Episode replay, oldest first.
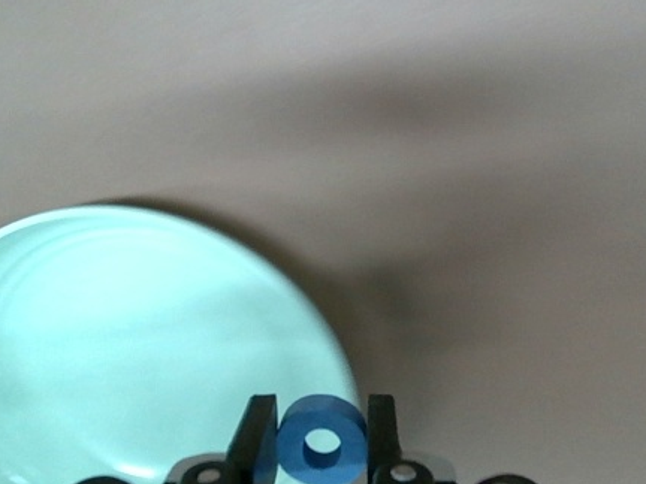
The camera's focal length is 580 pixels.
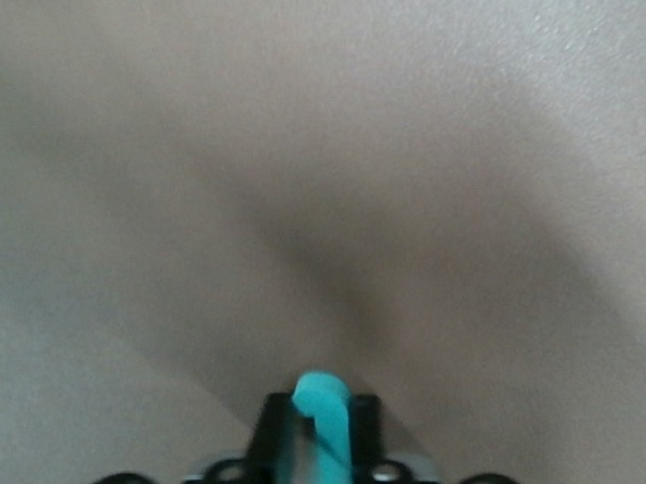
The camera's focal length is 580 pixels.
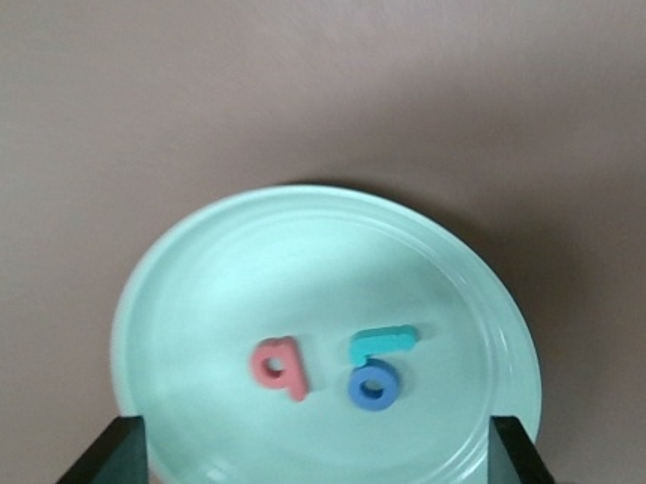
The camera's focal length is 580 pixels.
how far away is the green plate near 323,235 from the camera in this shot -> 261 mm
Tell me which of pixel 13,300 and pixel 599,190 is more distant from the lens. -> Pixel 13,300
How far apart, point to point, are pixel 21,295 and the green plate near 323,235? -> 168 mm
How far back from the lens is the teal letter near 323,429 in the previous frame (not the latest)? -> 154 mm
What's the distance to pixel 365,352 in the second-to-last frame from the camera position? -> 155 mm
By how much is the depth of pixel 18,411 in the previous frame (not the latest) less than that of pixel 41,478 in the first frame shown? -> 118 mm
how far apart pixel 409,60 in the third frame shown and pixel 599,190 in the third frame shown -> 99 mm
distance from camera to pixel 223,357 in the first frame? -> 273 mm
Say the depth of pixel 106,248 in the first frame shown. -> 256 mm
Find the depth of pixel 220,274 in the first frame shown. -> 255 mm
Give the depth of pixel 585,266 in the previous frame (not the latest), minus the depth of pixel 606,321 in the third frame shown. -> -122 mm
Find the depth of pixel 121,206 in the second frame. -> 156 mm
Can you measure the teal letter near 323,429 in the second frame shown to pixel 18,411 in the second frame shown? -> 95 mm
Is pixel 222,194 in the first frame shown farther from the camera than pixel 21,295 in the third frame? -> Nope
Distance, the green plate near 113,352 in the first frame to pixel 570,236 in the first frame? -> 214 mm
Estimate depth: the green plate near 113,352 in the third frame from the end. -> 278 mm
